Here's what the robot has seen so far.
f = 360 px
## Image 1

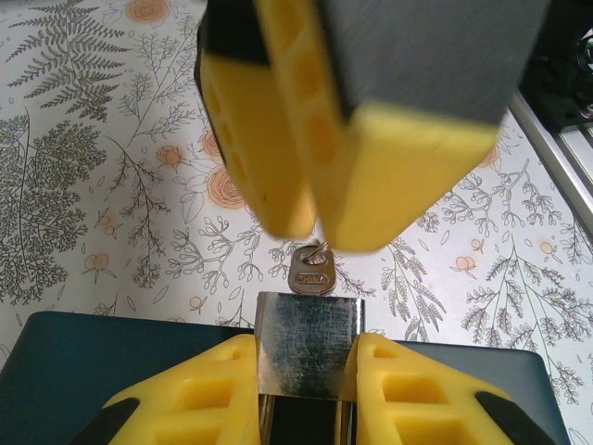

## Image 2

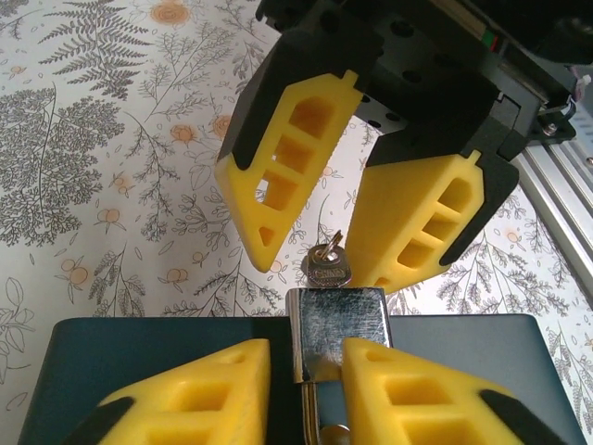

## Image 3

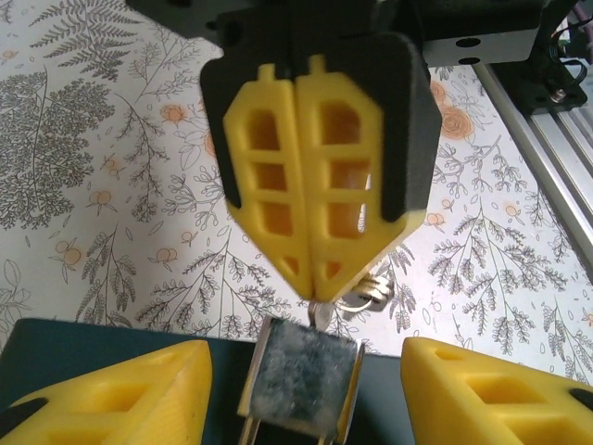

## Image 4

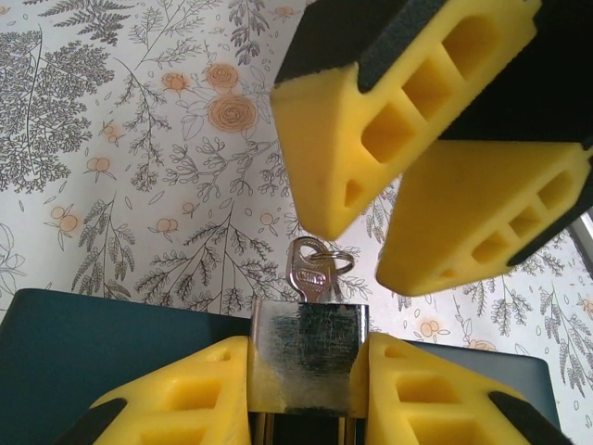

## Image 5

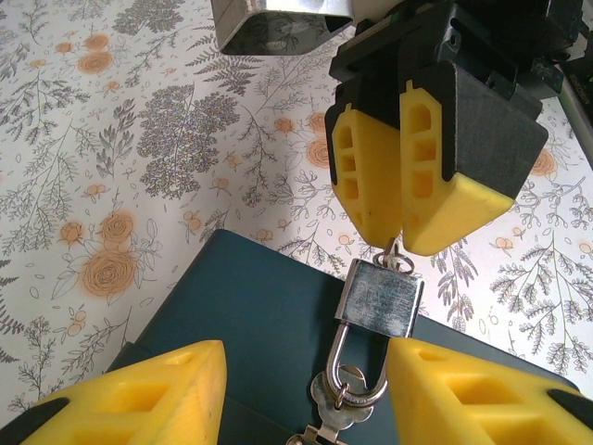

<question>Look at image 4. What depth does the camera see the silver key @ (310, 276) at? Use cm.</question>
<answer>9.7 cm</answer>
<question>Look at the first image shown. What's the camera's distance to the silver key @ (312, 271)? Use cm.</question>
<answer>10.4 cm</answer>
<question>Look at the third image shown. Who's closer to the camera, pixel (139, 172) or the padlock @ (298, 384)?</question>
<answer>The padlock @ (298, 384)</answer>
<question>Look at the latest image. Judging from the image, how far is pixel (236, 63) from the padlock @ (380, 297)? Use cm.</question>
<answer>37.8 cm</answer>
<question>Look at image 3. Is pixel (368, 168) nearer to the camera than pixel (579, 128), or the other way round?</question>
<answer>Pixel (368, 168)</answer>
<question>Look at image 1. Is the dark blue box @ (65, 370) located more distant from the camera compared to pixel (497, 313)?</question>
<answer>No</answer>
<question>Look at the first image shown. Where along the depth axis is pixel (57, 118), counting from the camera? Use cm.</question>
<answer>28.6 cm</answer>
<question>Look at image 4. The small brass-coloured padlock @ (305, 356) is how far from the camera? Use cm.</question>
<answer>8.3 cm</answer>
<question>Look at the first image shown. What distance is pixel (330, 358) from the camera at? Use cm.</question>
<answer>8.7 cm</answer>
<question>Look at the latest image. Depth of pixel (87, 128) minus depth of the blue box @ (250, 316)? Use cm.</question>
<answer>22.6 cm</answer>
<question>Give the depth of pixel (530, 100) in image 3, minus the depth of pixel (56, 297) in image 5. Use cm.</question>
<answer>6.0 cm</answer>
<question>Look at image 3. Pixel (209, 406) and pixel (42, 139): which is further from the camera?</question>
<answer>Pixel (42, 139)</answer>
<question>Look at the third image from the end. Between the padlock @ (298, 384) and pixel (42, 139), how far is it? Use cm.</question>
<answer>29.9 cm</answer>
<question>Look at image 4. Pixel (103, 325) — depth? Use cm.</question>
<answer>9.8 cm</answer>
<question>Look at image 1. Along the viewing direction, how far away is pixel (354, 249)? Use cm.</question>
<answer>8.2 cm</answer>
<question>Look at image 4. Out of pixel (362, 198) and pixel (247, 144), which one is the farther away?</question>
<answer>Pixel (247, 144)</answer>
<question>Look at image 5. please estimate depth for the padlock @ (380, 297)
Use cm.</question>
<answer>13.6 cm</answer>
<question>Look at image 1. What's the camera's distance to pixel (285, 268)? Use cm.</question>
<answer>24.7 cm</answer>
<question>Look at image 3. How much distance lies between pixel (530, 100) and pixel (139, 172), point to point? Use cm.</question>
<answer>35.9 cm</answer>
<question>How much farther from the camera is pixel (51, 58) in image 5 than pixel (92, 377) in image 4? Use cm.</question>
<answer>34.2 cm</answer>
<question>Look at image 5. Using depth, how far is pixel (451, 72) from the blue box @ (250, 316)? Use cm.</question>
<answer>11.5 cm</answer>
